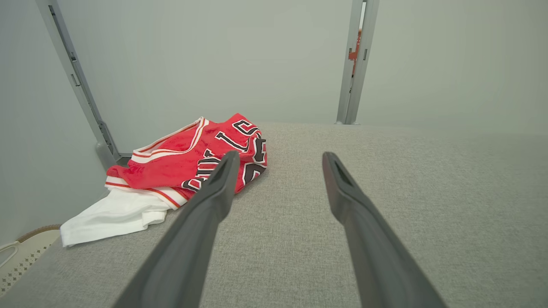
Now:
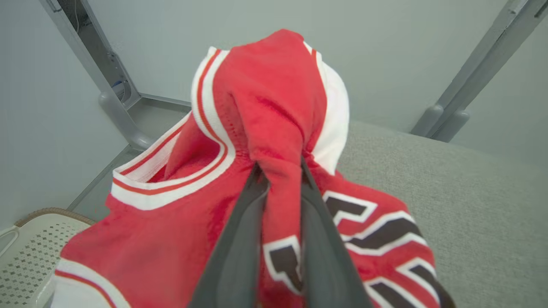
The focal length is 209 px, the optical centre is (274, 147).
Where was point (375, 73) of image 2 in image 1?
[292, 108]
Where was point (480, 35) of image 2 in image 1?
[340, 75]
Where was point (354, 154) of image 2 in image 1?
[265, 127]
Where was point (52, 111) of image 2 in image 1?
[63, 150]
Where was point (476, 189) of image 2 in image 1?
[326, 129]
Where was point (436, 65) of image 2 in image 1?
[325, 96]
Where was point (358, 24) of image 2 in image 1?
[272, 80]
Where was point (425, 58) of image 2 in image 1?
[317, 93]
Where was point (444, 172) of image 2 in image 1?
[312, 127]
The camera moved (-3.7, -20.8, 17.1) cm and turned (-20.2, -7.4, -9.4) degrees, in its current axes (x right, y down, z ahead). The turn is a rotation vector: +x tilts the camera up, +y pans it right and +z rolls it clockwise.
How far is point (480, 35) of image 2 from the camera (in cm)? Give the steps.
Same point in image 1: (340, 75)
Lens distortion: too large to triangulate
Depth ~ 39.1 cm
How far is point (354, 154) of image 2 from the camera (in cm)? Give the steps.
Same point in image 1: (265, 127)
Lens distortion: small
Without the rotation = (265, 127) rotated by (20.2, 7.4, 9.4) degrees = (303, 48)
Disparity in y = 48 - 154 = -106 px
Pixels from centre = 48 - 147 = -99 px
Depth = (focal length * move down - pixels from centre * move ahead) / disparity = (209 * (-20.8) - (-99) * 17.1) / (-106) = (-4347.2 - (-1692.9)) / (-106) = -2654.3 / (-106) = 25.0 cm
